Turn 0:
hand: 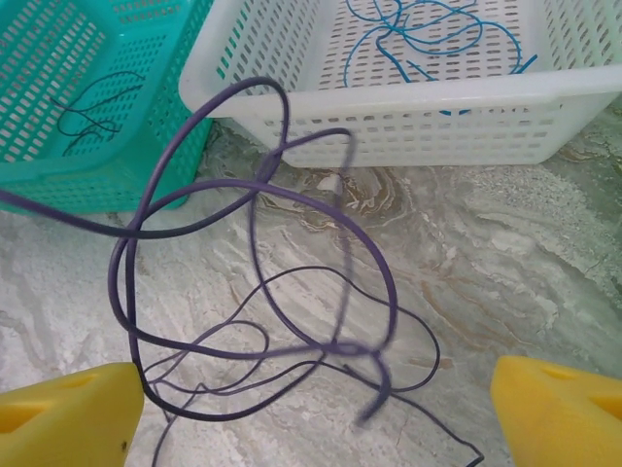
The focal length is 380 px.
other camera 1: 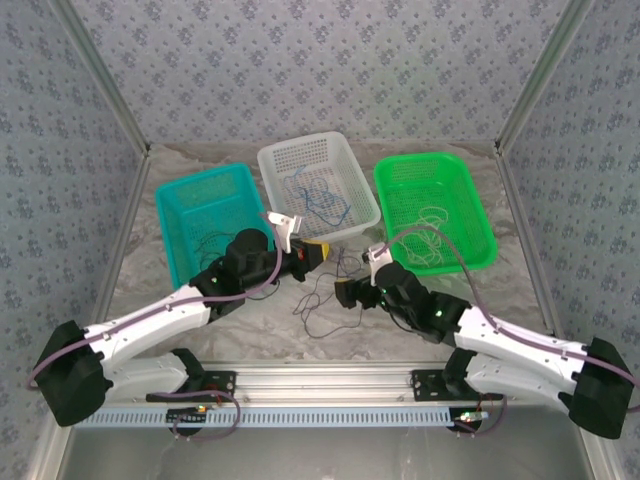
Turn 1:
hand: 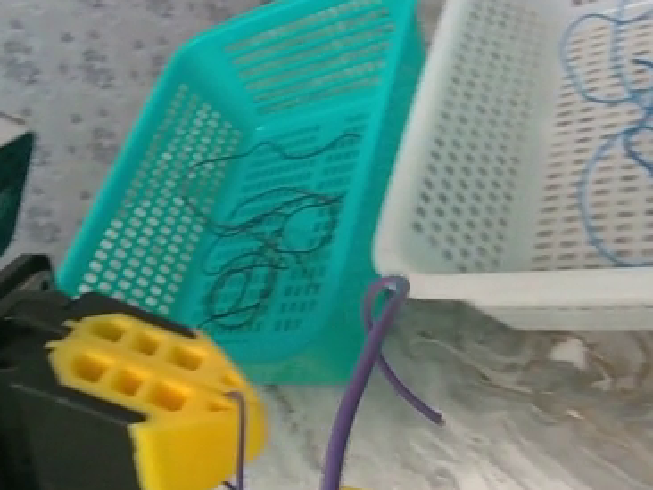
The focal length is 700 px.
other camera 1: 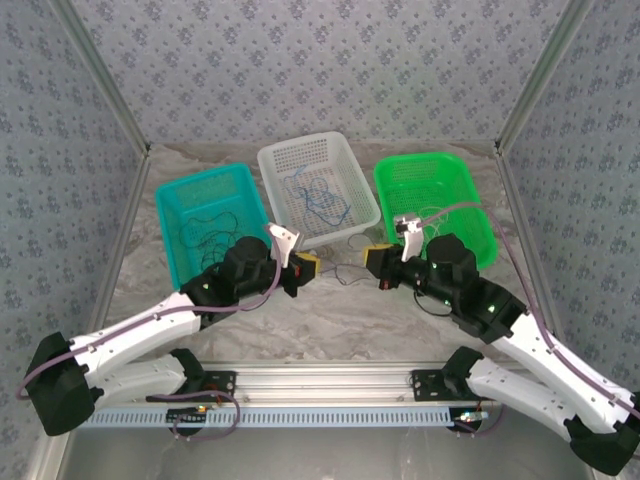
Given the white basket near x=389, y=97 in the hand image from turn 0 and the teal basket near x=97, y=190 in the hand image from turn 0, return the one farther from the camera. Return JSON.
{"value": "teal basket"}
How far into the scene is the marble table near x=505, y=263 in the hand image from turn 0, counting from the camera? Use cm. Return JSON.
{"value_cm": 23.3}
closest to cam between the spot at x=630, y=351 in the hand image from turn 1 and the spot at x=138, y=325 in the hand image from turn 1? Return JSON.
{"value": "spot at x=138, y=325 in the hand image from turn 1"}
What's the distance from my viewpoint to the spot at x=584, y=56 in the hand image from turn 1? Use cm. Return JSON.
{"value_cm": 51.9}
